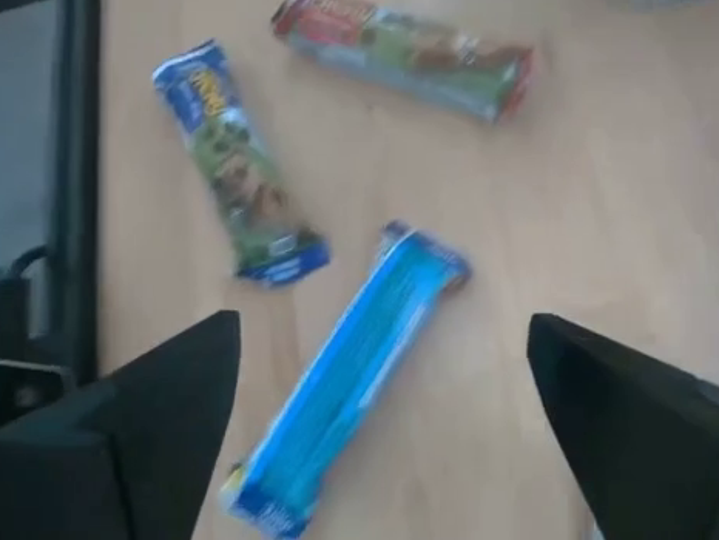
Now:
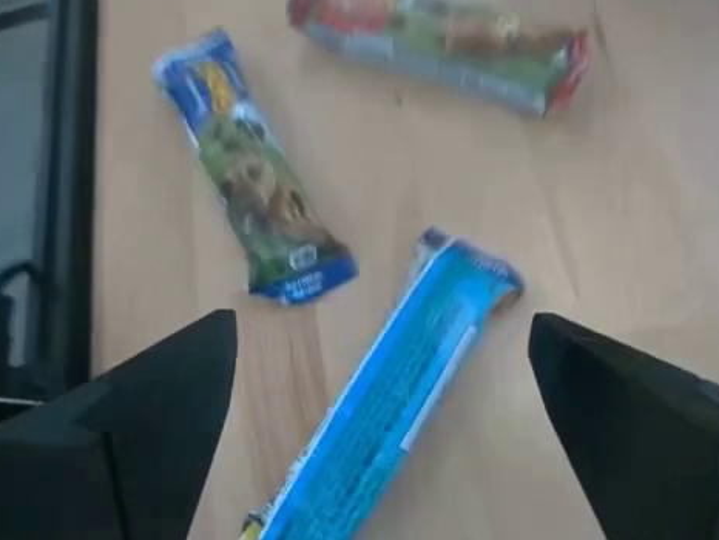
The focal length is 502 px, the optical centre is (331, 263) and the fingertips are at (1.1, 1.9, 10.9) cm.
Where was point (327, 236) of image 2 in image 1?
[303, 228]
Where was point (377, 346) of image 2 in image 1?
[343, 323]
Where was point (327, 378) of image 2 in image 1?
[301, 350]
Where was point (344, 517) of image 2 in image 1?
[311, 463]
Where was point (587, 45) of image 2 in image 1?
[533, 59]
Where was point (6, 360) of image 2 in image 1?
[26, 332]
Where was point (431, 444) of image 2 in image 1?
[386, 402]
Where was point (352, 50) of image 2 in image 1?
[329, 59]
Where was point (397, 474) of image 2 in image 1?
[357, 427]
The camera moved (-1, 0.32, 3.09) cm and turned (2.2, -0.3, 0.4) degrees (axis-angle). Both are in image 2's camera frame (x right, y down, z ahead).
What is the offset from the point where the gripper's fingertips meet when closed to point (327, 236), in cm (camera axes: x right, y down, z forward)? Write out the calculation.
Same point in image 1: (303, 228)
Lens distortion: small, but the parallax is too slight for a reliable depth
Estimated depth ≈ 19.8 cm
Right of the camera = (x - centre x) * depth / focal length = (327 - 331) * 19.8 / 502 = -0.2 cm
Down from the camera = (y - centre y) * depth / focal length = (236 - 263) * 19.8 / 502 = -1.1 cm
From the fingertips = (right, down, depth) - fingertips = (-0.2, -1.1, 19.8) - (1.1, 1.9, 10.9) = (-1.3, -3.0, 8.9) cm
Would closing now pinch that exact spot? no
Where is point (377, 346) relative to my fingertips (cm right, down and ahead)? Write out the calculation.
Same point in image 1: (343, 323)
Lens distortion: small
Without the rotation = (343, 323) rotated by (-2.2, 0.3, -0.4) degrees = (346, 343)
Parallax in x = 346 - 377 = -31 px
Pixels from centre = 346 - 331 = 15 px
Depth = (focal length * move right - pixels from centre * move ahead) / parallax = (502 * (-1) - 15 * 3.09) / (-31) = (-502 - 46.35) / (-31) = -548.35 / (-31) = 17.7 cm
Right of the camera = (x - centre x) * depth / focal length = (377 - 331) * 17.7 / 502 = 1.6 cm
Down from the camera = (y - centre y) * depth / focal length = (346 - 263) * 17.7 / 502 = 2.9 cm
From the fingertips = (right, down, depth) - fingertips = (1.6, 2.9, 17.7) - (1.1, 1.9, 10.9) = (0.5, 1.0, 6.8) cm
Would closing now pinch that exact spot? no
